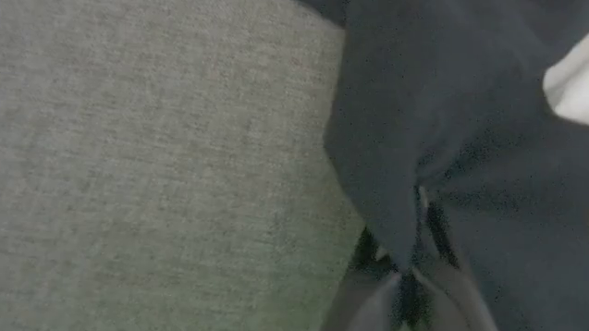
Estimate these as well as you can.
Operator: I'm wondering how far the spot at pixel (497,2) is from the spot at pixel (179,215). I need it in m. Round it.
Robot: Approximately 0.12 m.
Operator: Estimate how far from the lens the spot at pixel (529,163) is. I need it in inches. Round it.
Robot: That's 5 in.
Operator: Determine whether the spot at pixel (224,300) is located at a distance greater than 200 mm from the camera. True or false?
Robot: false
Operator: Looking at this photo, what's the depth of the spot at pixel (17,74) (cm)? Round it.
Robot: It's 14 cm away.
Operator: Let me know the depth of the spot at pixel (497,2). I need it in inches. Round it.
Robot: Maybe 6 in.
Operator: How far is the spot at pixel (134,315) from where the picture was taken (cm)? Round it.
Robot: About 12 cm from the camera.
